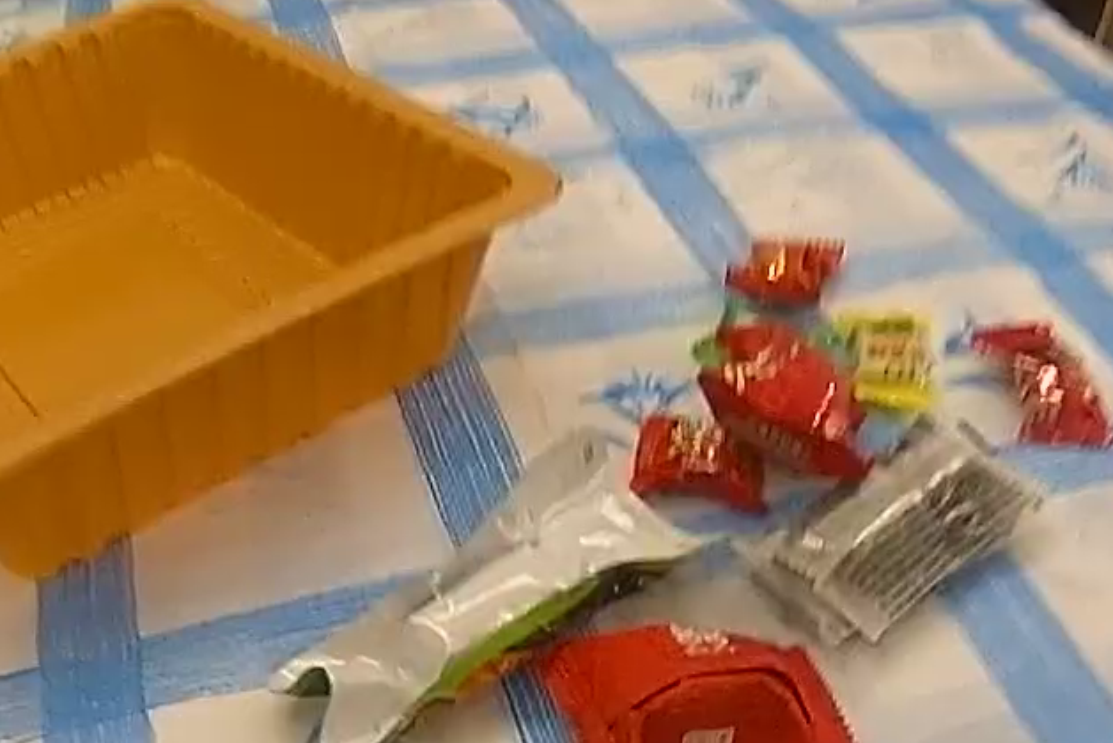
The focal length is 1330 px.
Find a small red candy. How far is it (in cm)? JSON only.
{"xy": [677, 458], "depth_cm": 37.2}
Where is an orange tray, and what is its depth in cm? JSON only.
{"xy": [107, 265], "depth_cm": 47.1}
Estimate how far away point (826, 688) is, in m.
0.330
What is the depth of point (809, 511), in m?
0.347
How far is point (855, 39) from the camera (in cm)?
62.3
